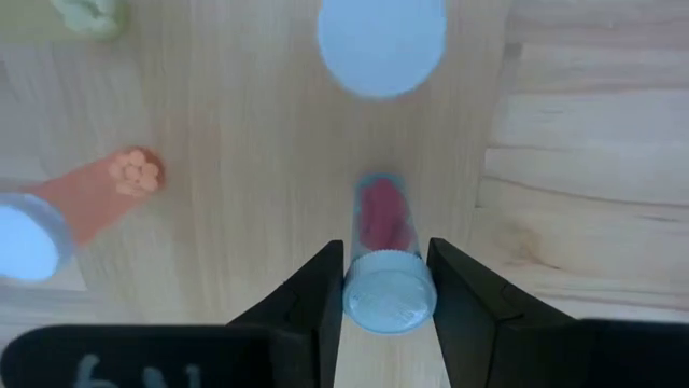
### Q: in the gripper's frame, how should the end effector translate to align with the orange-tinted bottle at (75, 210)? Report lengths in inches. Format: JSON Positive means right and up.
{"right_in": -4.0, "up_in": 0.4}

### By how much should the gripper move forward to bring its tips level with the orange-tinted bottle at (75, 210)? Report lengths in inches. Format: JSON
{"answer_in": 0.3}

